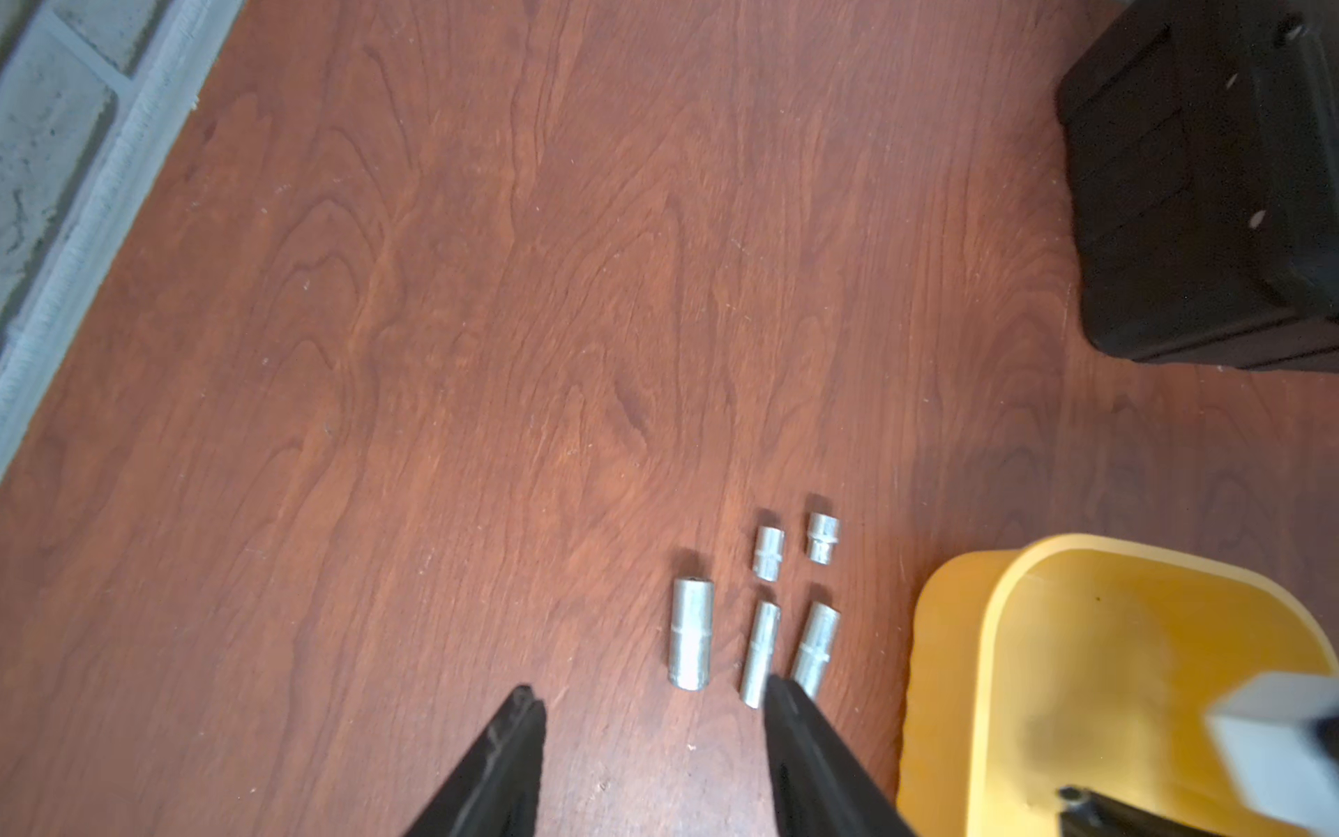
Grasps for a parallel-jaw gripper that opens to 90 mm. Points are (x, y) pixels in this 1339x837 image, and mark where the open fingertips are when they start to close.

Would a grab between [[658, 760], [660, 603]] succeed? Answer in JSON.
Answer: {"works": false, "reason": "finger_hits_object"}

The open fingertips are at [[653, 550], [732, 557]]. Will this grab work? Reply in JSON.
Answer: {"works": false, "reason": "slips"}

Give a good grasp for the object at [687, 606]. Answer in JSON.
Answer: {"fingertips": [[648, 625], [729, 631]]}

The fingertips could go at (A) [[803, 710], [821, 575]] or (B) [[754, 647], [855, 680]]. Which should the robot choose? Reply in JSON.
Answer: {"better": "A", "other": "blocked"}

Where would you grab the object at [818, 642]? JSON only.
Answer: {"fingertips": [[780, 705], [840, 577]]}

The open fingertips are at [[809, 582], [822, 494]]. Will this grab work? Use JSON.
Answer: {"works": true}

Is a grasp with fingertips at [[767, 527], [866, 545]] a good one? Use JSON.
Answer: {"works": false, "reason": "blocked"}

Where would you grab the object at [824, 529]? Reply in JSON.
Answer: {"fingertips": [[816, 501], [821, 574]]}

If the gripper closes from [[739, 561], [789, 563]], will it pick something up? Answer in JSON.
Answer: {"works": true}

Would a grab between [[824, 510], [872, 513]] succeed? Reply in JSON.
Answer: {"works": false, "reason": "misses"}

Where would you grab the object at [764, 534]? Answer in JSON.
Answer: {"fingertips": [[736, 553], [792, 551]]}

